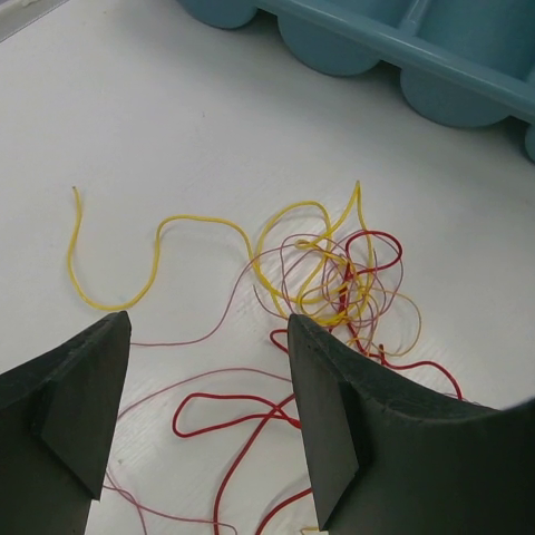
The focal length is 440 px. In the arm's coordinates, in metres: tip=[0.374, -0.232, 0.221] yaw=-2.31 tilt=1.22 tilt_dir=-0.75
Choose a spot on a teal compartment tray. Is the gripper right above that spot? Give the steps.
Teal compartment tray: at (493, 71)
Going straight down, the gripper lands at: (212, 379)
Error right in the picture ≈ 0.212 m
Error up in the picture ≈ 0.215 m
Picture right, in the arm's axes = (cos(yaw), sin(yaw)) = (cos(-2.31), sin(-2.31)) = (-0.674, -0.739)
Picture up, in the arm's axes = (-sin(yaw), cos(yaw)) = (0.739, -0.674)
Move = error right * picture right + error up * picture up = 0.212 * (-0.674, -0.739) + 0.215 * (0.739, -0.674) = (0.016, -0.302) m
New position = tip + move = (0.374, -0.232) + (0.016, -0.302) = (0.390, -0.534) m
Length of the move = sqrt(0.016^2 + (-0.302)^2) = 0.302 m
Lined up (within 0.02 m)? 0.302 >= 0.02, so no
